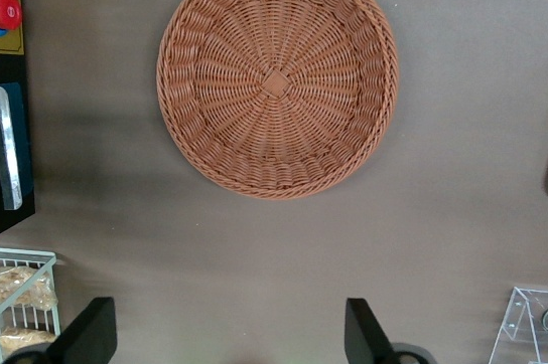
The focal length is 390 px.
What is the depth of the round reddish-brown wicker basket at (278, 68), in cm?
47.6
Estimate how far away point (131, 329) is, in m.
0.68
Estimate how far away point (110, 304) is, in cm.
14.5
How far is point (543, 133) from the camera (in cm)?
52.4
